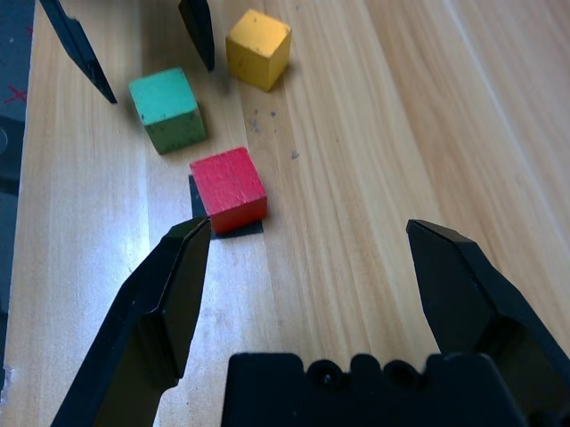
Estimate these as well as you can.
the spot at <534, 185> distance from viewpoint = 28.3 cm.
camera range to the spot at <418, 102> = 30.8 cm.
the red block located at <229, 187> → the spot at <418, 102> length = 19.2 cm.
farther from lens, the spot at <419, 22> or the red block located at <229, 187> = The spot at <419, 22>.
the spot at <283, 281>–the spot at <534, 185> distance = 21.9 cm.
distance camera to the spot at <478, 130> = 30.1 cm.
